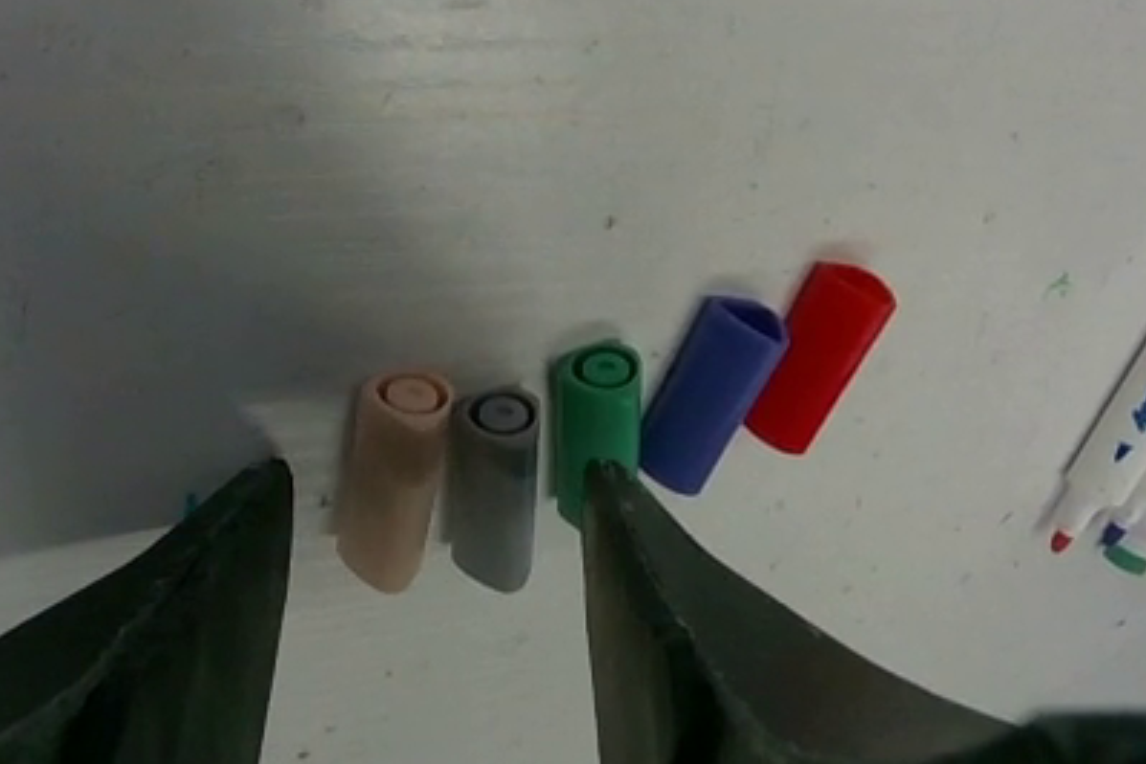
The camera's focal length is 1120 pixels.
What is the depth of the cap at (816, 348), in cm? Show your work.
True span ≈ 3.1 cm
Endpoints: (760, 438), (865, 270)
Apparent span = √((865 - 760)² + (438 - 270)²) = 198 px
Distance = focal length × true span / apparent span = 1120 × 3.1 / 198 = 17.5 cm
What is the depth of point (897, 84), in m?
0.159
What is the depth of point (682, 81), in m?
0.142
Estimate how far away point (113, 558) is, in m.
0.145
